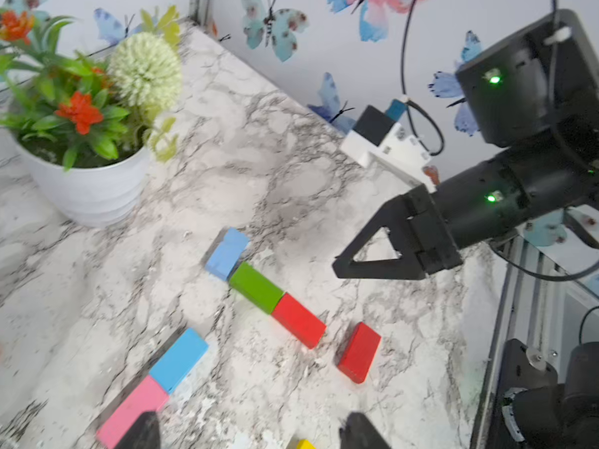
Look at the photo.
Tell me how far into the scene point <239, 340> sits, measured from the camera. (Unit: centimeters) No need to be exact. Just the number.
36
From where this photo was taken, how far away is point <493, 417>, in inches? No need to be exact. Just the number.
17
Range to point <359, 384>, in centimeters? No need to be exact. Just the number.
39
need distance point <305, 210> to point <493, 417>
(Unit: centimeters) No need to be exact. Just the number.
33
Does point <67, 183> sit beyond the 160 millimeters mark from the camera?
Yes
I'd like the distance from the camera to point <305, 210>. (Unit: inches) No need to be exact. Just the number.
20
